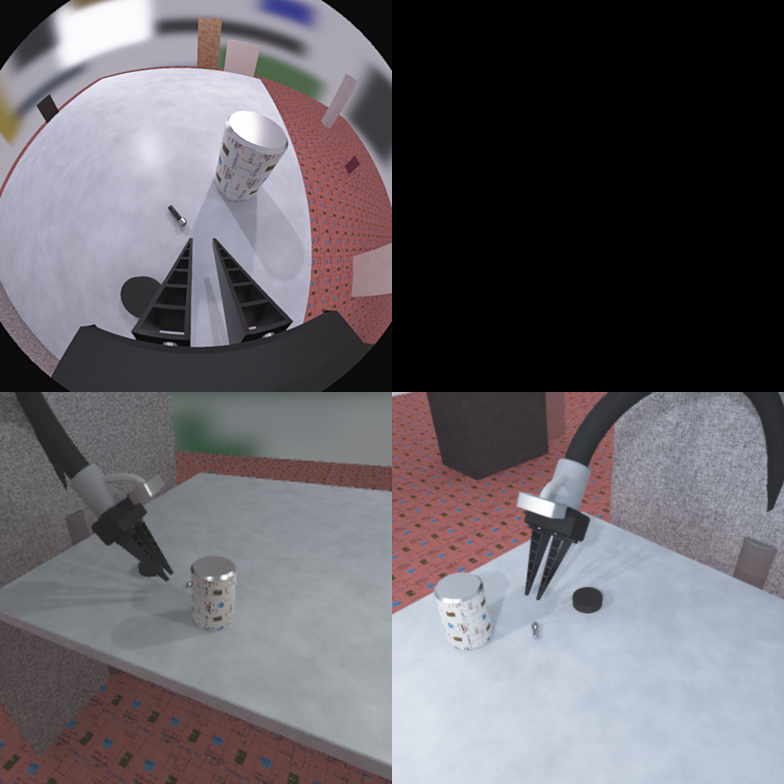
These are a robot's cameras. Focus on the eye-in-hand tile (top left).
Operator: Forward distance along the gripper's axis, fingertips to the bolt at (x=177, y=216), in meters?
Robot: 0.044 m
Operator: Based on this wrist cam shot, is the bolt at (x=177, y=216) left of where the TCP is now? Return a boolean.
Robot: true
